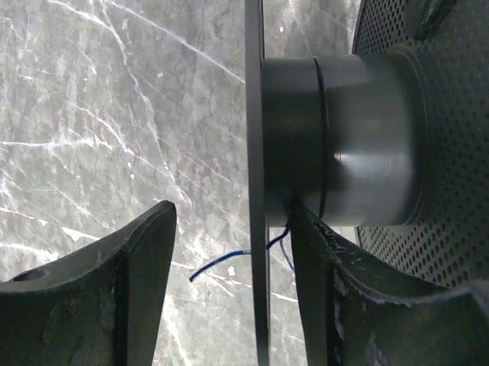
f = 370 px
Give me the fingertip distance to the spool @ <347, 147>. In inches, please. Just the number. 2.0
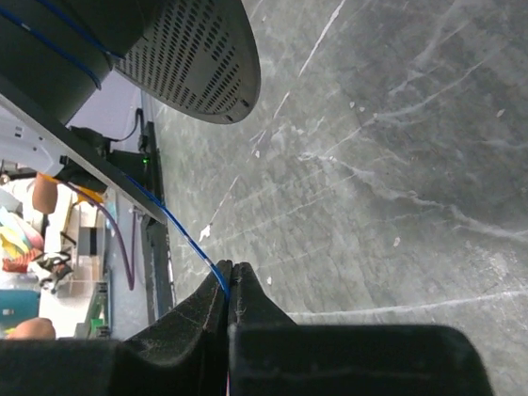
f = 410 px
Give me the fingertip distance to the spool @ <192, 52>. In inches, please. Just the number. 3.6
